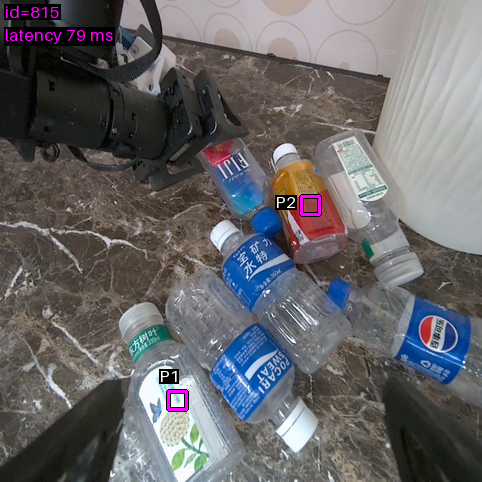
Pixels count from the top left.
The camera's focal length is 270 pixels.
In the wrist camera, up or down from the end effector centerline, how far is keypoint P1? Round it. down 5 inches
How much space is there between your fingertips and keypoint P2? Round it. approx. 8 inches
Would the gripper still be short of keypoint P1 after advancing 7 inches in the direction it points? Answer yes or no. no
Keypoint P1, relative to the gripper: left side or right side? left
